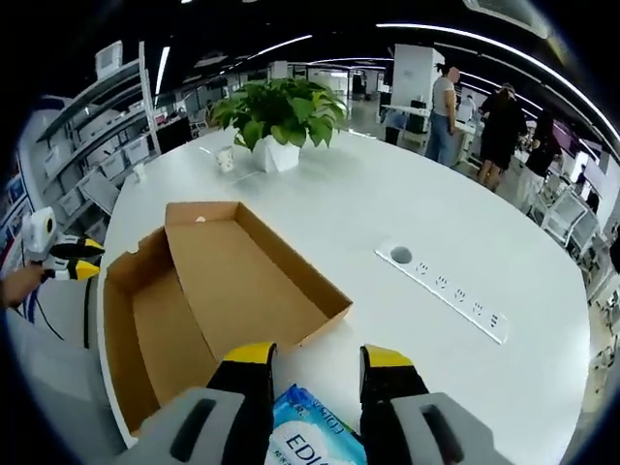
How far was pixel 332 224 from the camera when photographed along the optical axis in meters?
0.41

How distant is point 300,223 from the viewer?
412 millimetres

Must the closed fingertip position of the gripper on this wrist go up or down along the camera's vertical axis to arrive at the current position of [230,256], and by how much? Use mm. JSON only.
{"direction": "up", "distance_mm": 46}

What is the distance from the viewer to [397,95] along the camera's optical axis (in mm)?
3717

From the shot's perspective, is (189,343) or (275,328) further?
(189,343)

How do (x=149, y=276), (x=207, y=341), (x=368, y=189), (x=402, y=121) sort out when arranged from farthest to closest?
(x=402, y=121)
(x=368, y=189)
(x=149, y=276)
(x=207, y=341)

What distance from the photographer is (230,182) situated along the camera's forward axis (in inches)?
22.24

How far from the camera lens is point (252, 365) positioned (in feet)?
0.25

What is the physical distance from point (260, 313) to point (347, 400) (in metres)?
0.15

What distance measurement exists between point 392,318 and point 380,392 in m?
0.22

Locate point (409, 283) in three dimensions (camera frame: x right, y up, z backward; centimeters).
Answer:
(14.8, -5.4, -30.5)

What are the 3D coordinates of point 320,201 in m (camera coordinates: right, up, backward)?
(0.006, 0.114, -0.469)

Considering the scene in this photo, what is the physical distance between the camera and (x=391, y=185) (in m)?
0.53

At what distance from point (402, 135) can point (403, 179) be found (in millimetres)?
3879

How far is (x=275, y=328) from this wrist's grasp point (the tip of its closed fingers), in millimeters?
106

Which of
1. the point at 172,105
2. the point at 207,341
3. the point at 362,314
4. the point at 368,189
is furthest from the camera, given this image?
the point at 172,105

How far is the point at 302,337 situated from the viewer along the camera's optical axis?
0.21 meters

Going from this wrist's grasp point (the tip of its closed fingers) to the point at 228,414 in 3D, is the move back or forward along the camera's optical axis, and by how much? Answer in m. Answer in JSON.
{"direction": "back", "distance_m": 0.083}

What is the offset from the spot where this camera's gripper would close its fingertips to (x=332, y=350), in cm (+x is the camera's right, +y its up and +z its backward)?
(0.8, -7.2, -11.1)

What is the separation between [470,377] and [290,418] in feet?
0.80

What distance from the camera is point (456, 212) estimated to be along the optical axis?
445mm

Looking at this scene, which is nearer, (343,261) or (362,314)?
(362,314)

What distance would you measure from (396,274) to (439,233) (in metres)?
0.17

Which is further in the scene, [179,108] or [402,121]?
[179,108]

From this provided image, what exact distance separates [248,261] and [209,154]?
820mm

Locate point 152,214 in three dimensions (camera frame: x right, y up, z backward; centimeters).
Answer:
(-51.5, 11.1, -48.1)

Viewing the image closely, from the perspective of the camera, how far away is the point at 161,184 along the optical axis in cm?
63.9
